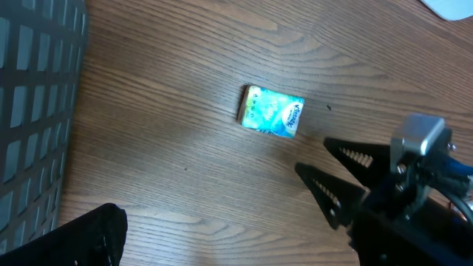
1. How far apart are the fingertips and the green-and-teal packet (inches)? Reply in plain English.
From the fingertips, the distance to the green-and-teal packet comes to 8.5 inches.
